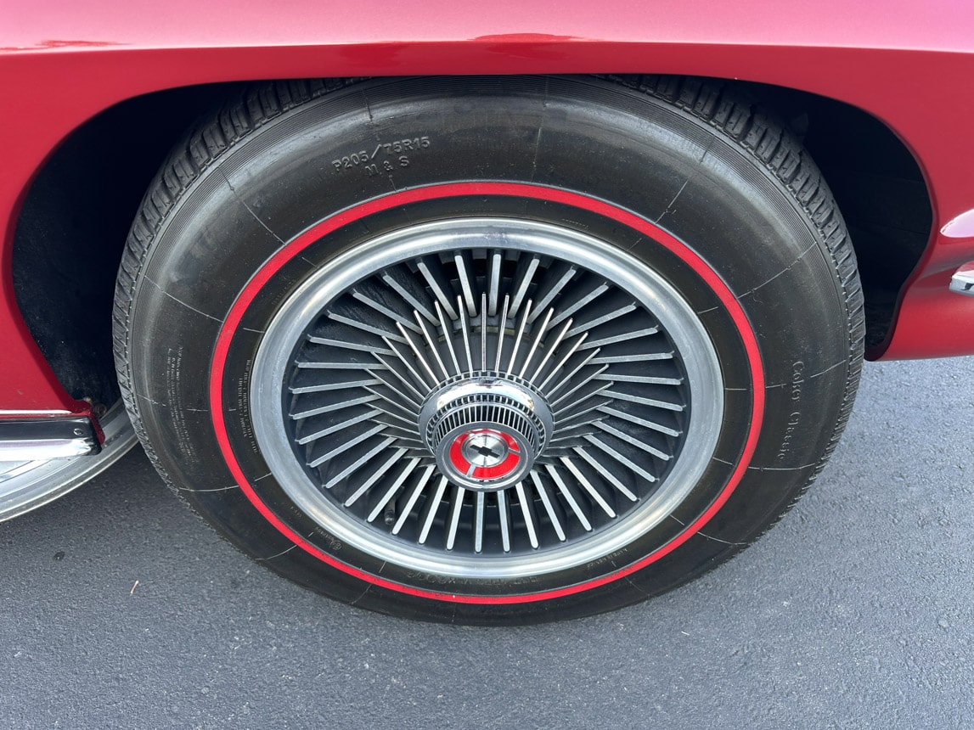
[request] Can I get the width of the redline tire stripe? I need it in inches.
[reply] 18.7 inches
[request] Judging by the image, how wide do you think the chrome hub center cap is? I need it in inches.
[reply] 4.5 inches
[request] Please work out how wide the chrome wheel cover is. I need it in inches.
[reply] 17.8 inches
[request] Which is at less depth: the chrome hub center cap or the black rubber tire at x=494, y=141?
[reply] The black rubber tire
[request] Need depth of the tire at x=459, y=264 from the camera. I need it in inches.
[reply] 33.0 inches
